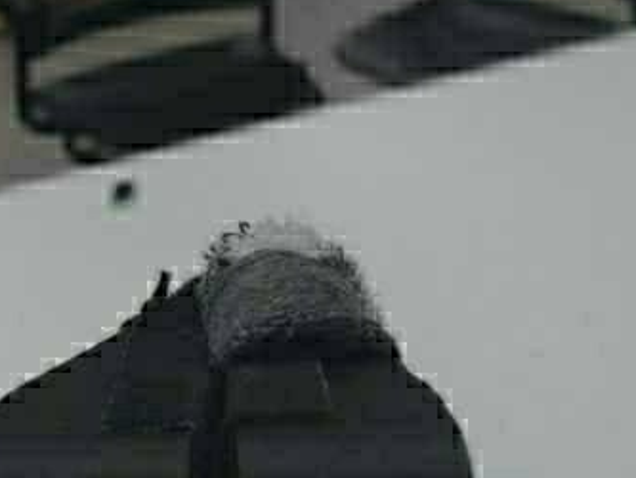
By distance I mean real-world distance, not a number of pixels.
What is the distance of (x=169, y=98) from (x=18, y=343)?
3.471ft

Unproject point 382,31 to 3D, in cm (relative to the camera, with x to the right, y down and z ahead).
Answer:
(11.3, -36.3, 216.2)

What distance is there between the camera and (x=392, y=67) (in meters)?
2.023

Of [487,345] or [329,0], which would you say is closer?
[487,345]

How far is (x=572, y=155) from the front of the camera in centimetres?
106.3

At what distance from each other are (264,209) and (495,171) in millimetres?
199

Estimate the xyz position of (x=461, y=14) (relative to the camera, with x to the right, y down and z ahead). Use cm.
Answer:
(25.7, -40.5, 222.9)

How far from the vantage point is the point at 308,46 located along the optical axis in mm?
3554

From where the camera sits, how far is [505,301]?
87.0 centimetres

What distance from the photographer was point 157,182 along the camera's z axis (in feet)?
3.441

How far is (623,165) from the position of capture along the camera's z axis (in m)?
1.043

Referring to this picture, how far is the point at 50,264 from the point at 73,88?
1.038 m

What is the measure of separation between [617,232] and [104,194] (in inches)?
16.51

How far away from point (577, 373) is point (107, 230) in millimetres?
393

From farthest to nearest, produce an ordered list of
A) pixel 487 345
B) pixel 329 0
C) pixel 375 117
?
pixel 329 0 > pixel 375 117 > pixel 487 345

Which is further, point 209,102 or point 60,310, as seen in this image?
point 209,102

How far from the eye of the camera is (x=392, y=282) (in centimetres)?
89.7

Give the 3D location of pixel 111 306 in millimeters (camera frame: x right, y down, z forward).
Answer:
(-148, 49, 882)

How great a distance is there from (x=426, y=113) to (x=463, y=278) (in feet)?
0.952

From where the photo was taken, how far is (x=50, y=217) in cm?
100.5

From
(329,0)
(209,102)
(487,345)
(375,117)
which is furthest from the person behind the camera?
(329,0)

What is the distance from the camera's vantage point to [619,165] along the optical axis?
1043 millimetres

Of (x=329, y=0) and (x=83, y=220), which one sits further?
(x=329, y=0)
